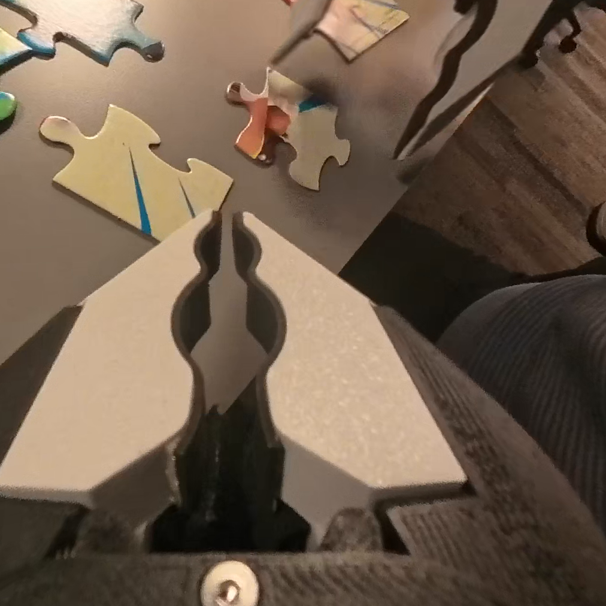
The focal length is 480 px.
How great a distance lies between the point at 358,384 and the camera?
0.083m

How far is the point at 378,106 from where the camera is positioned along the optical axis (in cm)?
26.8

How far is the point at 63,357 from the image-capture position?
0.079m

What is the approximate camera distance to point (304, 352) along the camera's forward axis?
8.7cm

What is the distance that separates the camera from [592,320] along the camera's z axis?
10.02 inches

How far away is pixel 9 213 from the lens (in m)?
0.143

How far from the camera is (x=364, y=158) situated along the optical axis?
0.247 metres

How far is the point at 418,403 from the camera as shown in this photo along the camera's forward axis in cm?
8.1

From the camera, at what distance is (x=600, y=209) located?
0.529 m
